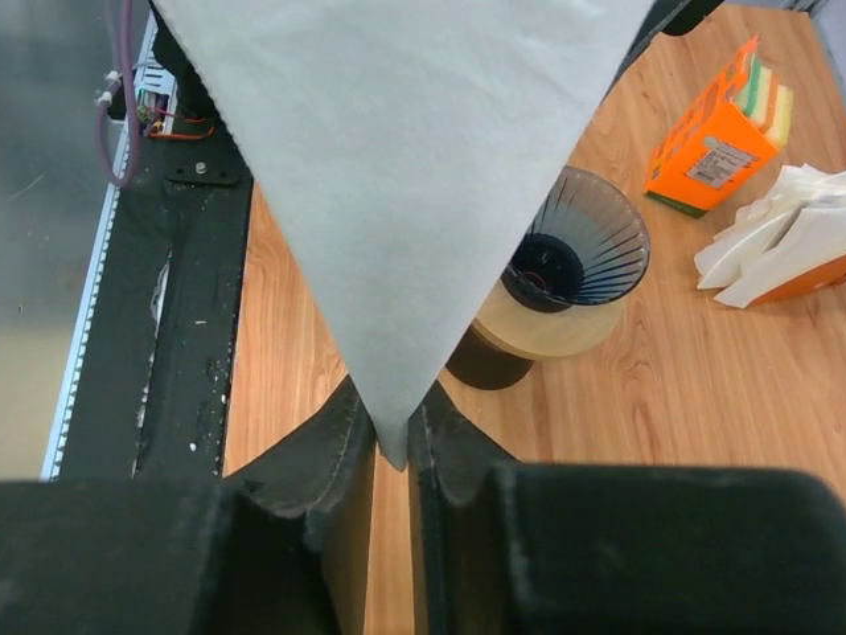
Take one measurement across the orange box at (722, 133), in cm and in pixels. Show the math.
Physical span: about 8.9 cm
Opposite edges: (691, 107), (761, 166)
Span in the image = sqrt((761 - 691)^2 + (166 - 107)^2) = 92 px
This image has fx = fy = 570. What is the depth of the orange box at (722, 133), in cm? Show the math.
Distance from the camera = focal length * physical span / span in the image = 570 * 8.9 / 92 = 55.1 cm
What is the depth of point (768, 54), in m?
0.722
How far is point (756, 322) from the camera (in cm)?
56.2
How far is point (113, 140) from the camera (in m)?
0.547
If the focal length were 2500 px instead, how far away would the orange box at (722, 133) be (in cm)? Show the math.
Distance from the camera = focal length * physical span / span in the image = 2500 * 8.9 / 92 = 241.8 cm
